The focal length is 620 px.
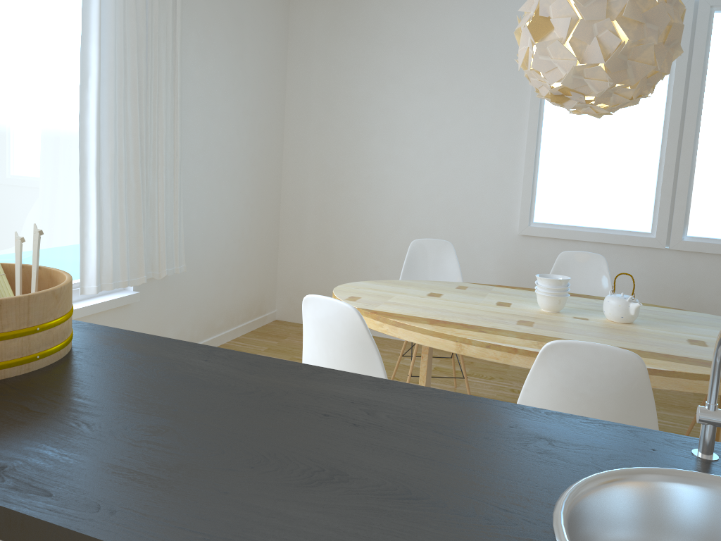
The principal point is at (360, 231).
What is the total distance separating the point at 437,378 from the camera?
3.96 metres

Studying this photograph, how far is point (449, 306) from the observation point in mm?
2766

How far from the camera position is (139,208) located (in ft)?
10.7

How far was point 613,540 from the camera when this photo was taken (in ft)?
2.72

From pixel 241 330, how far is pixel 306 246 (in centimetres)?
84

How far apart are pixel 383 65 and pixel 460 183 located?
105 centimetres

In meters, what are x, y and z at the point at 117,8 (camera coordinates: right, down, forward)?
(-1.19, -1.09, 3.06)

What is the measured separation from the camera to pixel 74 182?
3.13 m

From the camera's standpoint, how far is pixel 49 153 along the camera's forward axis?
2969 mm

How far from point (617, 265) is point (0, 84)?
3.69 m

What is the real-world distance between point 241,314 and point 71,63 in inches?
86.2

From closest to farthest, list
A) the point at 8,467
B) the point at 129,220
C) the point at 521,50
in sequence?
1. the point at 8,467
2. the point at 521,50
3. the point at 129,220

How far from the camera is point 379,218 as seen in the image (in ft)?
15.5

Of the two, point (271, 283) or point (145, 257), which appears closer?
point (145, 257)

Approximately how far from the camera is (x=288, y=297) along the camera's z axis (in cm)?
506

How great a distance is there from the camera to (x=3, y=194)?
2760 mm

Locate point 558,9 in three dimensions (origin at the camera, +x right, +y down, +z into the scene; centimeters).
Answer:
(73, -82, 230)

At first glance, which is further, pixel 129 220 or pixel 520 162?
pixel 520 162

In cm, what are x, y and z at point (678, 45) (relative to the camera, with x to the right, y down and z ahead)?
(119, -69, 233)

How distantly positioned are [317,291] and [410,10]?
7.34ft

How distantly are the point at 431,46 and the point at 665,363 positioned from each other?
2.99m

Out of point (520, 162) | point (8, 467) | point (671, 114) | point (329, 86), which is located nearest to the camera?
point (8, 467)
